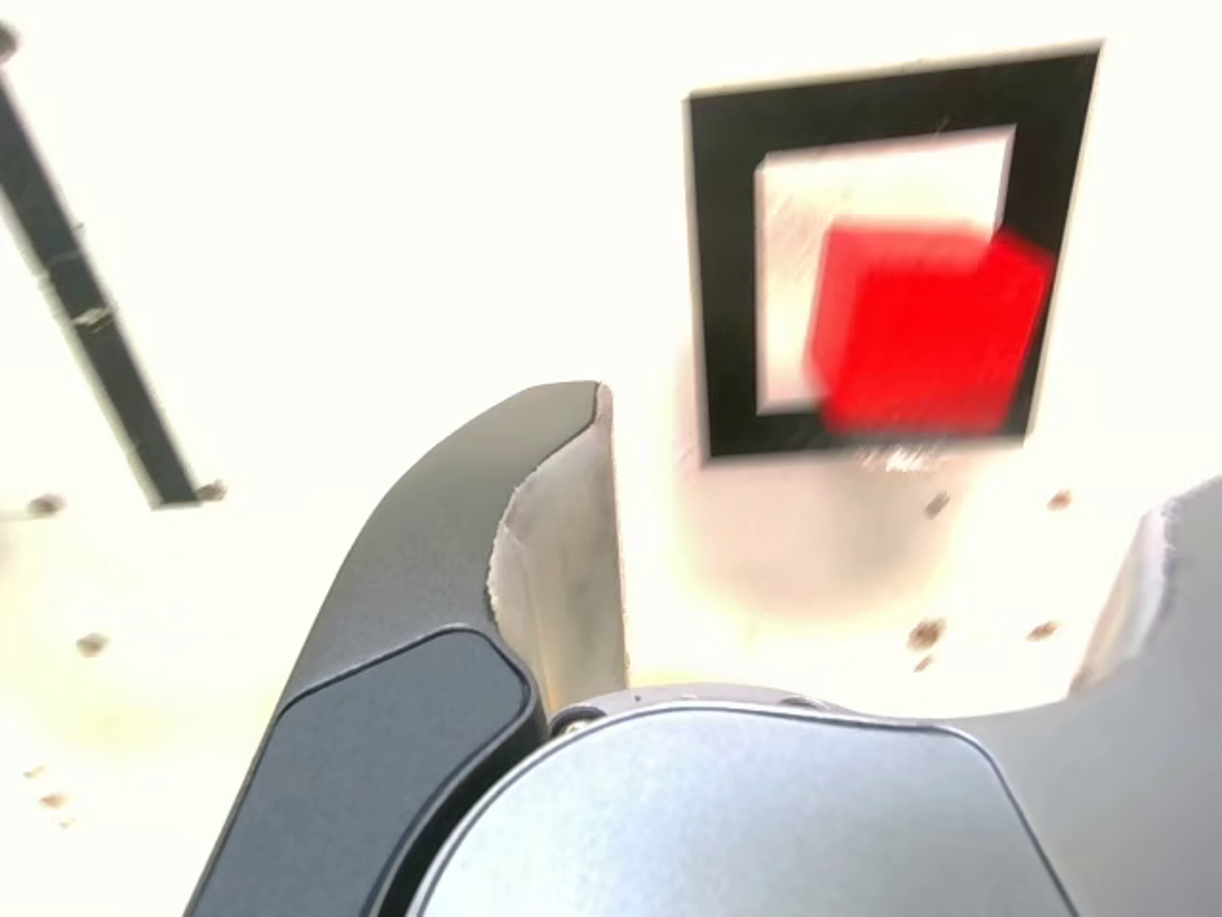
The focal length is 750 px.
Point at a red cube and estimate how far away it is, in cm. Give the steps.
Pixel: (927, 316)
Edge pixels: (813, 326), (1030, 338)
Size in the image = sqrt((1030 - 813)^2 + (338 - 326)^2) = 217 px
Real size ≈ 5.2 cm
Depth = focal length * real size / size in the image = 750 * 5.2 / 217 = 18.0 cm
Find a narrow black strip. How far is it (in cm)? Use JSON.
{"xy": [35, 205], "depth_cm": 20.5}
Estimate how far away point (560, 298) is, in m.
0.210
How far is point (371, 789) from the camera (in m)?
0.061
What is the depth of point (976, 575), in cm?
25.0
